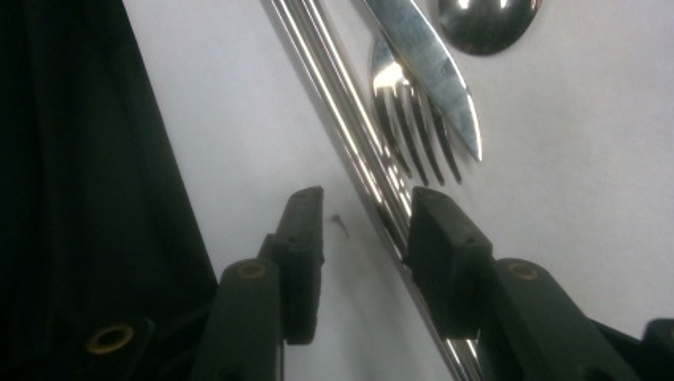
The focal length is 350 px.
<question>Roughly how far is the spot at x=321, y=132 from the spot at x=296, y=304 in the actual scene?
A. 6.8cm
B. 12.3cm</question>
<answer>A.</answer>
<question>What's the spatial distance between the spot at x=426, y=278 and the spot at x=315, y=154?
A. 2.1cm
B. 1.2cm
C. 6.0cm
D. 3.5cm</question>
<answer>C.</answer>
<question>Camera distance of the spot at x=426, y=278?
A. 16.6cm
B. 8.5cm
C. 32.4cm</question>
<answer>B.</answer>
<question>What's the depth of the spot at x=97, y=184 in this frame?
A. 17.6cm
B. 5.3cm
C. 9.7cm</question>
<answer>A.</answer>
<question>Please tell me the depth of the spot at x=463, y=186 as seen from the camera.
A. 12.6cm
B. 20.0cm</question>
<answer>A.</answer>
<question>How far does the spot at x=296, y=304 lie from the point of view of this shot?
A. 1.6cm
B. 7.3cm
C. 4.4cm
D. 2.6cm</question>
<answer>B.</answer>
